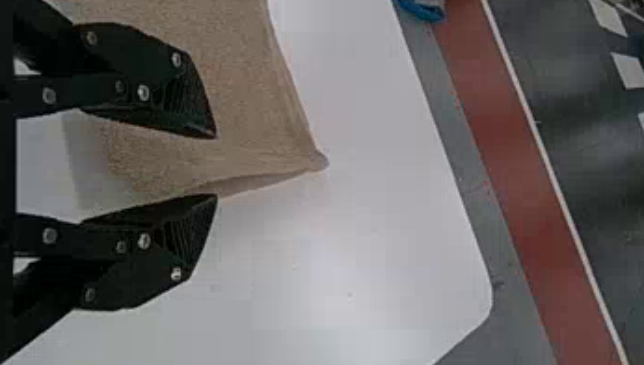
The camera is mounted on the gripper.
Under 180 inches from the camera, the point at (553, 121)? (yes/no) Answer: yes
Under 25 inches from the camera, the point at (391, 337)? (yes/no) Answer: yes
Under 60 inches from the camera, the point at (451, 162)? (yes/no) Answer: no
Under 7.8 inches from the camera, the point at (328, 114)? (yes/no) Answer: no
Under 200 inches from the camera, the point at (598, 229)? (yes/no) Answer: yes
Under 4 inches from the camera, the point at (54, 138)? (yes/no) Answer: no
